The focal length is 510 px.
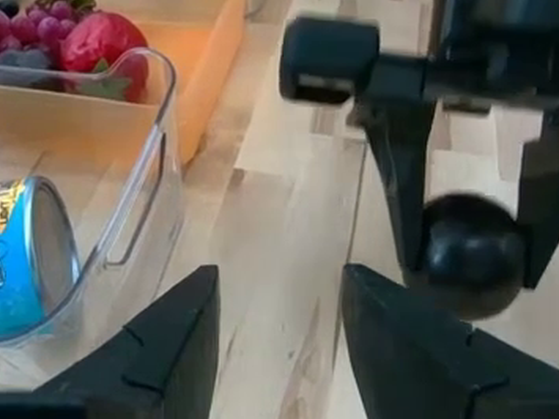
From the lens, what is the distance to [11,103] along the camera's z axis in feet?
1.050

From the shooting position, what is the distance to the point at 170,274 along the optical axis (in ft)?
0.998

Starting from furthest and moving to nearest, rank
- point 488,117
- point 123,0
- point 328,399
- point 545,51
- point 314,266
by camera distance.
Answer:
point 123,0 > point 488,117 > point 314,266 > point 328,399 > point 545,51

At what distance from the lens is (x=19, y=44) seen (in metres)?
0.372

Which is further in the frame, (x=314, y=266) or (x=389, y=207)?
(x=314, y=266)

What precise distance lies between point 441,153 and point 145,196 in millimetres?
213

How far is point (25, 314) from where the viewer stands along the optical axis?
0.732ft

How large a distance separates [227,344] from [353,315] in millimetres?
192

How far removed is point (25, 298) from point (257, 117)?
220mm

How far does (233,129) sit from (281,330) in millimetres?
160

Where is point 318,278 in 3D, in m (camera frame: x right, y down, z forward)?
(0.022, 0.040, 0.303)

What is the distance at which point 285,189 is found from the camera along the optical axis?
34.2cm

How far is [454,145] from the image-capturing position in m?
0.366

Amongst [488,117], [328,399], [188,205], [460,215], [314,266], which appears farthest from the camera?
[488,117]

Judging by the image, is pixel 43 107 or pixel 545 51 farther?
pixel 43 107

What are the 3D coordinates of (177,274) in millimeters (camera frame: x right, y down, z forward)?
(-62, 39, 304)

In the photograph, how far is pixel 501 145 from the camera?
365mm

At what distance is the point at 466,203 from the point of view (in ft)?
0.763

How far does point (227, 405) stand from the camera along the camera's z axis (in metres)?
0.259

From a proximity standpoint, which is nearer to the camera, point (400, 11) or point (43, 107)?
point (43, 107)

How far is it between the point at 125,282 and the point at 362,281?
23.2 centimetres

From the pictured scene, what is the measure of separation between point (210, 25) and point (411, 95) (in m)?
0.287

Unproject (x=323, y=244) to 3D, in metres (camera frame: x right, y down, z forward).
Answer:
(0.026, 0.021, 0.317)
